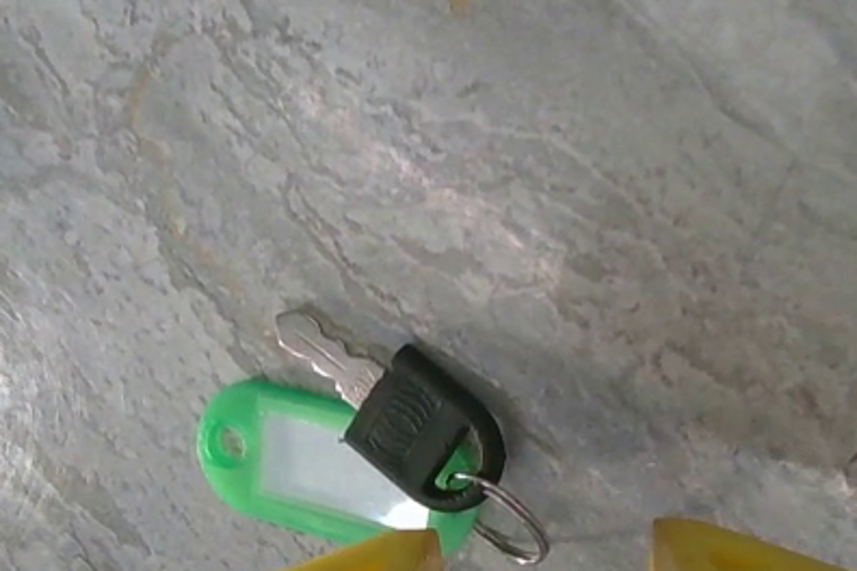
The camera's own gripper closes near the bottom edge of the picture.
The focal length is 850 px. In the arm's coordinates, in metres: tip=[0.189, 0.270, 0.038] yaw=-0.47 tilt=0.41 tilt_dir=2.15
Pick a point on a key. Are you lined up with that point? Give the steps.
Key: pixel (351, 461)
Spot straight below the gripper: (608, 461)
Error right in the picture ≈ -0.039 m
Error up in the picture ≈ -0.005 m
Picture right, in the arm's axes = (cos(yaw), sin(yaw)) = (cos(-0.47), sin(-0.47)) = (0.892, -0.453)
Picture up, in the arm's axes = (-sin(yaw), cos(yaw)) = (0.453, 0.892)
Move = error right × picture right + error up × picture up = -0.039 × (0.892, -0.453) + (-0.005) × (0.453, 0.892) = (-0.037, 0.013) m
Target = tip + move = (0.189, 0.270) + (-0.037, 0.013) = (0.152, 0.283) m
Distance to move = √((-0.037)² + 0.013²) = 0.039 m
Lined up (within 0.02 m)? 0.039 ≥ 0.02, so no
